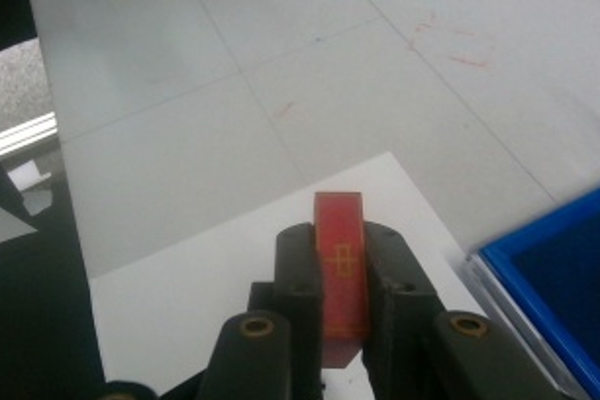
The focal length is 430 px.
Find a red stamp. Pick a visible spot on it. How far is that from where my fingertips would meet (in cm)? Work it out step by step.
Where the fingertips would meet: at (330, 259), depth ≈ 11.2 cm
Red stamp: at (344, 265), depth ≈ 9.2 cm
Forward = object depth − fingertip depth = 9.2 − 11.2 = -2.0 cm
Right of the fingertips ≈ 0.1 cm
Down from the fingertips ≈ 0.0 cm
Straight-line distance = √(forward² + right² + down²) = √((-2.0)² + 0.1² + 0.0²) = 2.0 cm
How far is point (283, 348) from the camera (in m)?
0.066
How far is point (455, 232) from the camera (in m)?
0.181
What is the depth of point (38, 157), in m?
1.080
